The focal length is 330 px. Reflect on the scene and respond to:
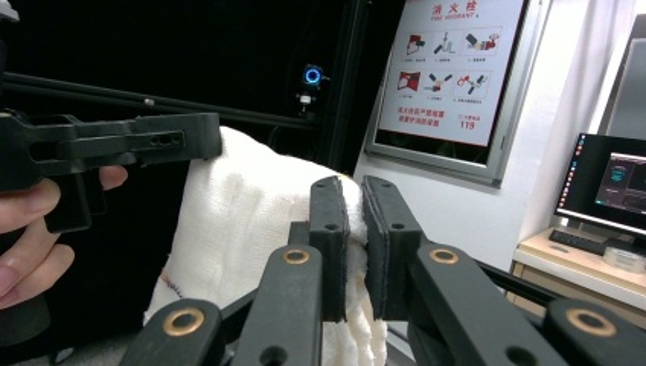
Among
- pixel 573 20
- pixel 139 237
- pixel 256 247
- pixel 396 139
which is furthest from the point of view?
pixel 396 139

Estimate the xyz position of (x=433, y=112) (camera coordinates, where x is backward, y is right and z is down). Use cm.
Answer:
(-135.9, 45.7, -29.0)

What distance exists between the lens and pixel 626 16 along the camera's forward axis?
1383 millimetres

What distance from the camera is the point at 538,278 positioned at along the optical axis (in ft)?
3.66

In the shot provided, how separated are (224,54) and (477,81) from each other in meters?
0.92

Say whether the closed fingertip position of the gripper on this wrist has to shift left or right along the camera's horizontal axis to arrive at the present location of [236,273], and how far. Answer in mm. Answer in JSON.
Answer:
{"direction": "left", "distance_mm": 48}

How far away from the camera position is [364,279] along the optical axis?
98 millimetres

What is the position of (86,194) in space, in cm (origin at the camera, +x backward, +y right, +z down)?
(-16.5, -11.9, 0.6)

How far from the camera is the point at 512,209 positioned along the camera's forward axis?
1164mm

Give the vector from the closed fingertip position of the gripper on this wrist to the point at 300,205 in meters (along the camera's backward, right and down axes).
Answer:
(-0.027, -0.018, 0.003)

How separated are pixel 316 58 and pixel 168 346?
142.0 cm

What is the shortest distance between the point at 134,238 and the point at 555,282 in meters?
1.48

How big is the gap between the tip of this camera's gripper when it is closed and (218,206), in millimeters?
82

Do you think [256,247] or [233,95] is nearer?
[256,247]

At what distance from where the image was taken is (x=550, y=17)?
107.8 centimetres

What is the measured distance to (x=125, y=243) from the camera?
4.005 ft

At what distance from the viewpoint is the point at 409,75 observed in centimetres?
143.7

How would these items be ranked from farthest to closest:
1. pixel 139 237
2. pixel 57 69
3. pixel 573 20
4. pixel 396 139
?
pixel 396 139
pixel 139 237
pixel 573 20
pixel 57 69

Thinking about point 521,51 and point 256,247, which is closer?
point 256,247

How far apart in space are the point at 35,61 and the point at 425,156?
1.29 meters

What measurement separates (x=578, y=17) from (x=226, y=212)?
1.32 m

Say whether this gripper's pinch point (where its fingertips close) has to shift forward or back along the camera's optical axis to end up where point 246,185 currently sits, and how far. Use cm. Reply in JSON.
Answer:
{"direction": "forward", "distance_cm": 4.9}

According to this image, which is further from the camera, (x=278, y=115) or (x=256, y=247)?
(x=278, y=115)

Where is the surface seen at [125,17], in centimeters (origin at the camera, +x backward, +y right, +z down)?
(-91.2, -54.6, -45.9)

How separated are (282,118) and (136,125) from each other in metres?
1.14

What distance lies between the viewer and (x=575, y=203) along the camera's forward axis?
137.9 centimetres

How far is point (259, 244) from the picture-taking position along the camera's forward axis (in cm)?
14.6
